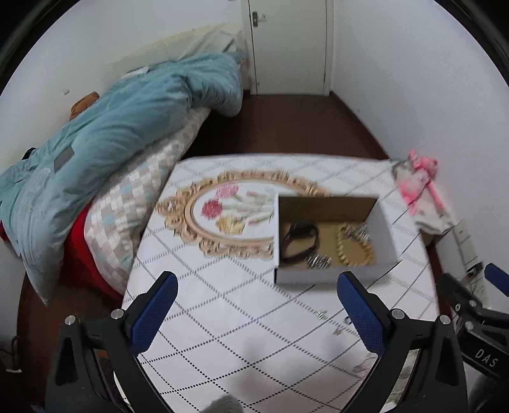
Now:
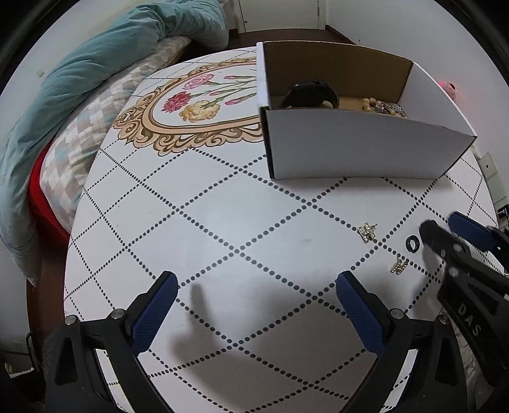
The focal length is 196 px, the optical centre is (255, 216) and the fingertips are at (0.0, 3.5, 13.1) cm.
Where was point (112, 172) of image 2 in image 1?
[165, 256]
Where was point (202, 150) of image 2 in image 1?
[234, 260]
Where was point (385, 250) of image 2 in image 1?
[330, 324]
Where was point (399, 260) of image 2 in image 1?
[339, 328]
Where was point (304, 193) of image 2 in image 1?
[292, 292]
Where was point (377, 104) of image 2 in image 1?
[346, 229]
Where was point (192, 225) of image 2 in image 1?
[229, 305]
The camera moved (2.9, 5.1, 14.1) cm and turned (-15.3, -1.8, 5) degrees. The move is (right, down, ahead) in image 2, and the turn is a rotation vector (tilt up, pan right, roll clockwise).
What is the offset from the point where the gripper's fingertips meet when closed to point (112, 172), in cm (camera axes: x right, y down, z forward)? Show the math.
Same point in image 1: (165, 256)
Lens distortion: too large to triangulate
Depth ≈ 18.7 cm
Right of the camera ≈ -17.5 cm
Down from the camera ≈ -5.3 cm
Offset = (right, down, depth) − fingertips = (-17.5, -5.3, 18.7) − (0.0, 3.5, 13.1) = (-17.5, -8.8, 5.6) cm
Between the fingers? no
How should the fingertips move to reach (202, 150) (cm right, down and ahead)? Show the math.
Same point in image 1: (234, 260)
Lens distortion: too large to triangulate
Depth ≈ 17.3 cm
Right of the camera ≈ -5.0 cm
Down from the camera ≈ -6.2 cm
Offset = (right, down, depth) − fingertips = (-5.0, -6.2, 17.3) − (0.0, 3.5, 13.1) = (-5.0, -9.7, 4.2) cm
Between the fingers? no
